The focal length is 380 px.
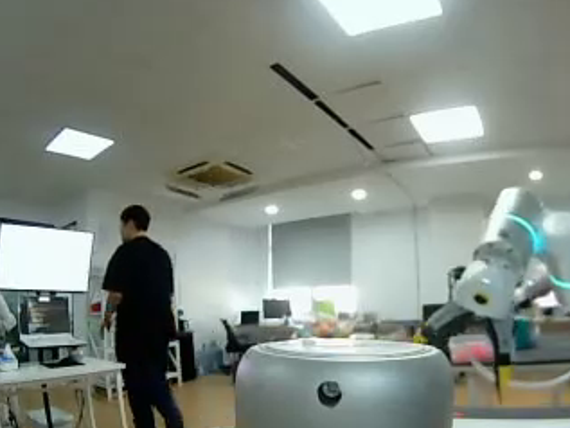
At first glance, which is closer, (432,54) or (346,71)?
(432,54)

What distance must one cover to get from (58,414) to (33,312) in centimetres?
102.4

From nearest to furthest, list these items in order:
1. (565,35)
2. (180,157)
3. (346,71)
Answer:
(565,35), (346,71), (180,157)

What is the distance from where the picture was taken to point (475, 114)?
299.8 centimetres

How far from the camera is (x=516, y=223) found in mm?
554

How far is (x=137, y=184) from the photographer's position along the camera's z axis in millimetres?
4700

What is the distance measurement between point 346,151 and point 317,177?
0.71m

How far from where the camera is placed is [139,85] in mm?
2682

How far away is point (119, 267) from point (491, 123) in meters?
3.25

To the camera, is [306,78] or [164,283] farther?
[306,78]

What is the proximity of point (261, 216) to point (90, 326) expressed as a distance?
9.661ft

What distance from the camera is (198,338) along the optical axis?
5.20 m

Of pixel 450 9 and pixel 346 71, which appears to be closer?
pixel 450 9

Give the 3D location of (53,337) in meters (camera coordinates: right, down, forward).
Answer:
(-1.326, 0.595, 1.766)

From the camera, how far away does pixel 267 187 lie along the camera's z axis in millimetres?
5035

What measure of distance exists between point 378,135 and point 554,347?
8.528 ft

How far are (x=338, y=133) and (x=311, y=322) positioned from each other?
1951mm

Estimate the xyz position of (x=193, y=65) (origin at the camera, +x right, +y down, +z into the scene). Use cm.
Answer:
(-67.3, -106.8, 252.7)

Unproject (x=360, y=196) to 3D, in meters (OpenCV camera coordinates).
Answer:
(1.010, -0.241, 5.094)

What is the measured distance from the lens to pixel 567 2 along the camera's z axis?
1520 millimetres

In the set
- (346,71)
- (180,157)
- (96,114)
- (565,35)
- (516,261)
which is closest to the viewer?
(516,261)

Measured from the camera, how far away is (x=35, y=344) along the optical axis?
1595 mm

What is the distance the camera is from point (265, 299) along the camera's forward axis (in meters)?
5.89
